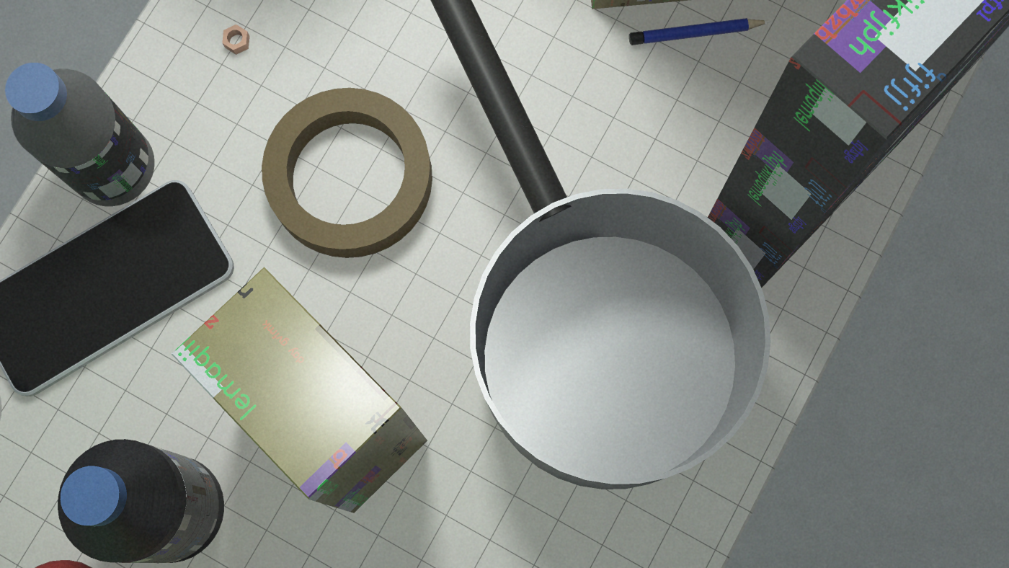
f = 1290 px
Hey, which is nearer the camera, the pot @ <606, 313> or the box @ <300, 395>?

It's the box.

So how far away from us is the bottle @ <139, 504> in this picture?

678 millimetres from the camera.

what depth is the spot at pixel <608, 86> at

I'd say 861 millimetres.

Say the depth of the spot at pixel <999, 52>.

1795 millimetres, roughly.

